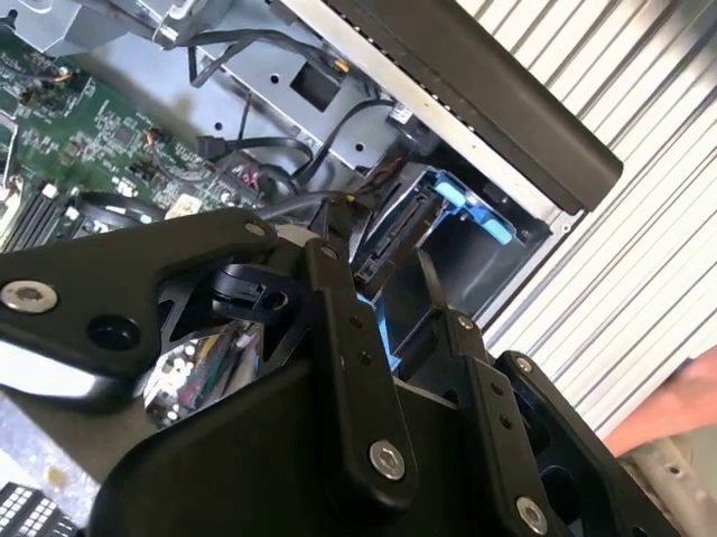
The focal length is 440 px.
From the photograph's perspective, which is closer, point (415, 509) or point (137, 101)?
point (415, 509)

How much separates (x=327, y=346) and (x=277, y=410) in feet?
0.05

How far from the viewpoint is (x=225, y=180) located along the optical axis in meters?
0.34

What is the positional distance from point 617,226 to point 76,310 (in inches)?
16.99

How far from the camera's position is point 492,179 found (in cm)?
20.4

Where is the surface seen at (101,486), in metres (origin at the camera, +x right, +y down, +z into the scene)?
(-0.031, 0.026, 0.053)

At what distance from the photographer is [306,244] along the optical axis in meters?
0.12

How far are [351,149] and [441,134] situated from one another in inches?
3.12

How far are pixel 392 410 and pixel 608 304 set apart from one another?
0.41 meters

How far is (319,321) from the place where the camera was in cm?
8.9

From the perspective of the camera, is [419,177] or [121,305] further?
[419,177]

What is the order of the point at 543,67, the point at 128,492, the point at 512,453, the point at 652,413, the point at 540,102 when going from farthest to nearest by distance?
the point at 652,413 > the point at 543,67 > the point at 540,102 > the point at 512,453 > the point at 128,492

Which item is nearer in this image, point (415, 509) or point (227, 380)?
point (415, 509)

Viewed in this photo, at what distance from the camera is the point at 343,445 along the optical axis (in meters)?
0.06

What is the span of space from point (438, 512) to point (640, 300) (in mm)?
432

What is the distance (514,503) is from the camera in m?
0.07

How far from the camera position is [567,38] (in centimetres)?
34.5

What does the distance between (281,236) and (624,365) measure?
0.44 metres

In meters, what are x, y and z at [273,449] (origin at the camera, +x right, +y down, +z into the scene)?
(-0.012, 0.027, 0.065)

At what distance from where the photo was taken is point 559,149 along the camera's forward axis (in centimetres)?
20.2

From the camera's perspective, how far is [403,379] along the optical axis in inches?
4.83

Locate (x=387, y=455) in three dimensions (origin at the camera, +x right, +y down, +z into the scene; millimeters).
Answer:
(4, 28, 65)

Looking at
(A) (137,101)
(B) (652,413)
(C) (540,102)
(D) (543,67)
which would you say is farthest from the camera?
(B) (652,413)
